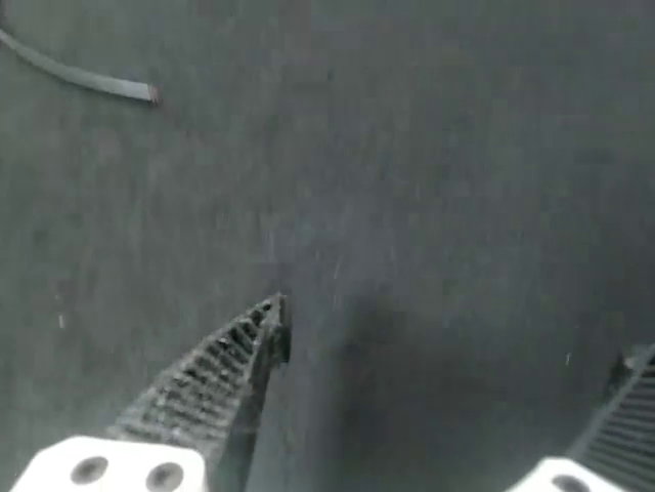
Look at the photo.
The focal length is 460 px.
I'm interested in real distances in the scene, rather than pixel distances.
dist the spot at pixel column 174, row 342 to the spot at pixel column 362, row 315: 6.4 cm
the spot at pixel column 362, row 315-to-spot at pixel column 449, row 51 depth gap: 2.7 cm
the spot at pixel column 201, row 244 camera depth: 16.4 cm
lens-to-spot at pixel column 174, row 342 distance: 15.6 cm
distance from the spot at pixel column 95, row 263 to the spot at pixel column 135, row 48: 8.8 cm
